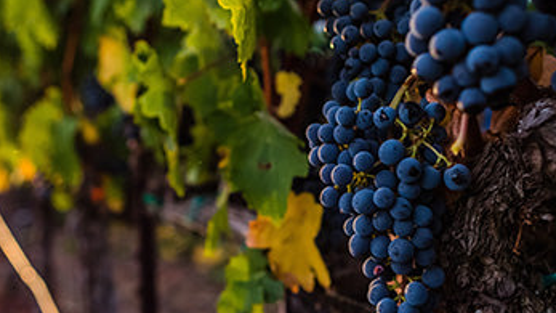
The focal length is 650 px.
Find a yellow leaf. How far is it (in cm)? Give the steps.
Pixel: (292, 243)
Edge pixels: (290, 193), (303, 289)
Size in pixels = sqrt((303 - 290)**2 + (289 - 193)**2) = 97 px
True size ~ 6.1 cm
Distance from the camera = focal length * true size / size in pixels = 650 * 6.1 / 97 = 40.9 cm
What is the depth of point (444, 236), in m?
0.30
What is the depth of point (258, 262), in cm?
45.2
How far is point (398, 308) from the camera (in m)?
0.28
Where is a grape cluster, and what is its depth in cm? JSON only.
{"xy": [383, 148], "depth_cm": 26.6}
